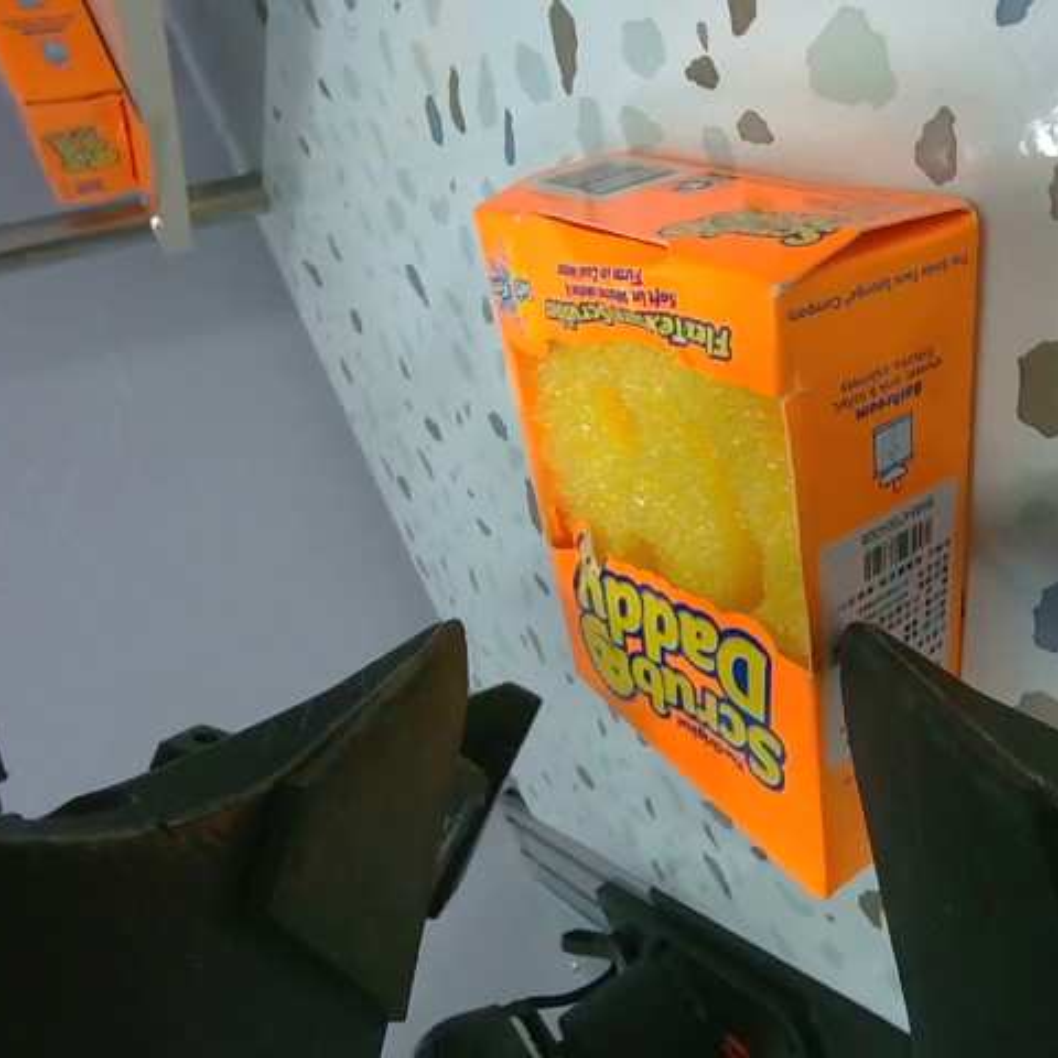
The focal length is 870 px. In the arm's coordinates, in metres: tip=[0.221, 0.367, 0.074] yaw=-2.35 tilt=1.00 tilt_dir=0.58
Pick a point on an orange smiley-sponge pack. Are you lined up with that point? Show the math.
Orange smiley-sponge pack: at (739, 351)
Where the gripper would land if lowered straight down: (739, 605)
Error right in the picture ≈ -0.002 m
Error up in the picture ≈ 0.050 m
Picture right, in the arm's axes = (cos(yaw), sin(yaw)) = (cos(-2.35), sin(-2.35)) = (-0.703, -0.711)
Picture up, in the arm's axes = (-sin(yaw), cos(yaw)) = (0.711, -0.703)
Move = error right · picture right + error up · picture up = -0.002 · (-0.703, -0.711) + 0.050 · (0.711, -0.703) = (0.037, -0.034) m
New position = tip + move = (0.221, 0.367) + (0.037, -0.034) = (0.258, 0.333) m
Length of the move = √(0.037² + (-0.034)²) = 0.050 m
Lined up (within 0.02 m)? 0.050 ≥ 0.02, so no
